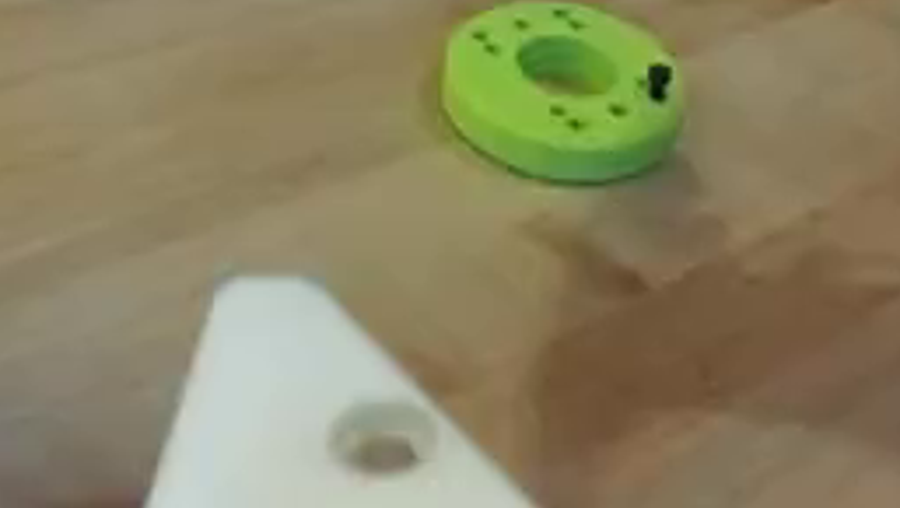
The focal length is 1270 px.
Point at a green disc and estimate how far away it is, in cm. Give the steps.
Location: (562, 78)
Edges: (442, 91), (684, 91)
Size in pixels = 684 - 442 = 242 px
Actual size ≈ 8.7 cm
Depth = focal length × actual size / size in pixels = 1270 × 8.7 / 242 = 45.7 cm
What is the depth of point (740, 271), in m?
0.419
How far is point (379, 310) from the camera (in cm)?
37.9
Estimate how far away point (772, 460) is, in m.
0.359
